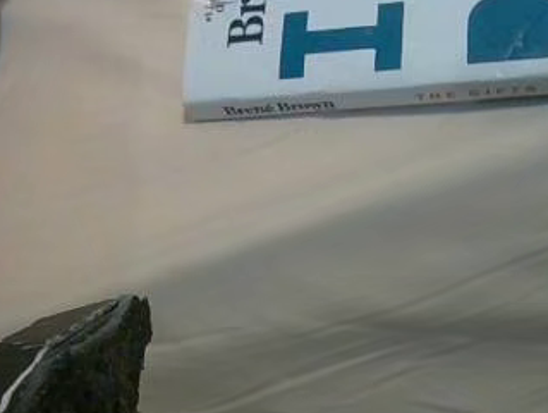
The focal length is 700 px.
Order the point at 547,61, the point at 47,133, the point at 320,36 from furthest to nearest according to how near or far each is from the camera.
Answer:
1. the point at 47,133
2. the point at 320,36
3. the point at 547,61

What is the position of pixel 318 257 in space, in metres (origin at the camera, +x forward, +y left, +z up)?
(0.217, -0.014, -0.016)

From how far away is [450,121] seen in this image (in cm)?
20.8

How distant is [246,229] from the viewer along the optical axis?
8.47 inches

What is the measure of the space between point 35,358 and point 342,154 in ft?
0.492

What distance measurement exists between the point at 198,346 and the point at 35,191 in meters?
0.078

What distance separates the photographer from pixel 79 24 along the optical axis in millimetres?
278

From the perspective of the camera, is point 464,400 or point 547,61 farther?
point 464,400

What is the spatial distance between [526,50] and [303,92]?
67mm

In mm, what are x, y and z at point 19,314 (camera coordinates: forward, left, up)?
(228, 82, -35)

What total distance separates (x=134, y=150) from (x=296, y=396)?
10.7cm

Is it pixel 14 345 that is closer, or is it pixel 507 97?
pixel 14 345

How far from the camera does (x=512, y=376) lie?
0.267 meters

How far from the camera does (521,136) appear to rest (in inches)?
7.91

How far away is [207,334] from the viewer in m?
0.231

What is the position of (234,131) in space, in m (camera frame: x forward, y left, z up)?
(0.229, 0.013, 0.024)

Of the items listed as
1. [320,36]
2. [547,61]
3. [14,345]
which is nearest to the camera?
[14,345]

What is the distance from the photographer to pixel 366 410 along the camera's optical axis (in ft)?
0.892

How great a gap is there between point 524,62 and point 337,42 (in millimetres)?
57

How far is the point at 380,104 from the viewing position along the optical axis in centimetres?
21.9

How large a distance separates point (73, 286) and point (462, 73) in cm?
13.7

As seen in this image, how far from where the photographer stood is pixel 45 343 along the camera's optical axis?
7.8 cm

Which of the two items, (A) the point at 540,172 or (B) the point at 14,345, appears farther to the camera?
(A) the point at 540,172
